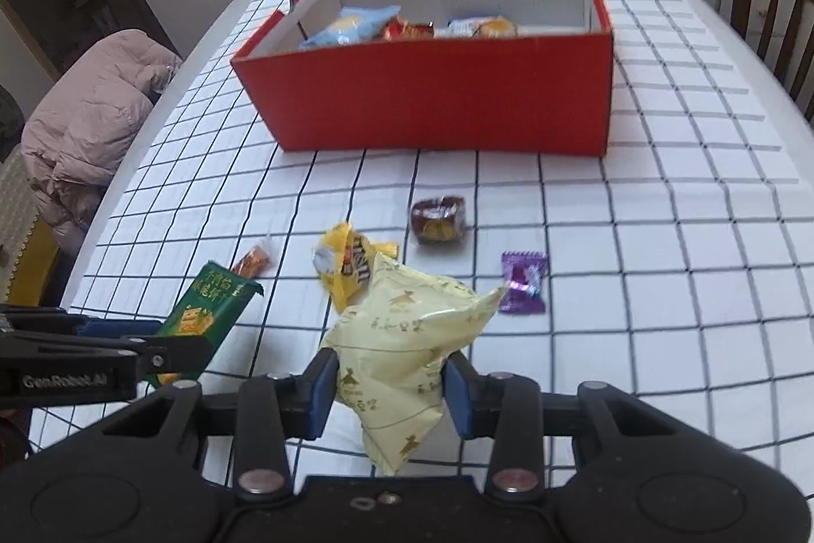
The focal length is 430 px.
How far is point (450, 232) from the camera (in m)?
0.266
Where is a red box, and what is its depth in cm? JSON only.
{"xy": [432, 100], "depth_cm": 29.2}
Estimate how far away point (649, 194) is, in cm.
26.6
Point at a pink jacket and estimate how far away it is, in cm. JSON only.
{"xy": [95, 113], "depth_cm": 86.1}
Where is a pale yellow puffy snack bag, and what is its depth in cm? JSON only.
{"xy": [407, 342], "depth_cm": 12.9}
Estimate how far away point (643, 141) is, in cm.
29.2
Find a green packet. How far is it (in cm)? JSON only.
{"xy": [209, 310], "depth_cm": 22.4}
